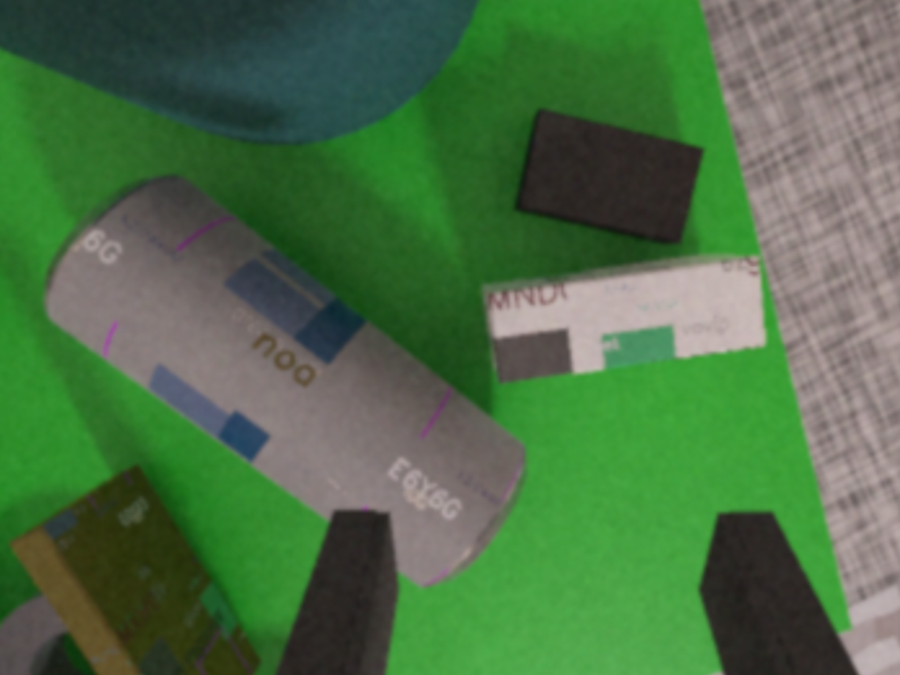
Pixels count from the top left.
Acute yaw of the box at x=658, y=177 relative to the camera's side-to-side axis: 12 deg
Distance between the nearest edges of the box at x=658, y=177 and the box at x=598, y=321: 0.005 m
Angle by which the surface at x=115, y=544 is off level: 90 deg
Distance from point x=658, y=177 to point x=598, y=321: 0.054 m
